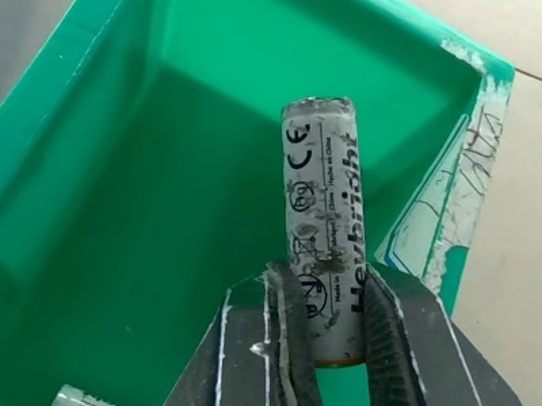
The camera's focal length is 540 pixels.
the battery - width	1.4 centimetres.
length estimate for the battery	5.1 centimetres.
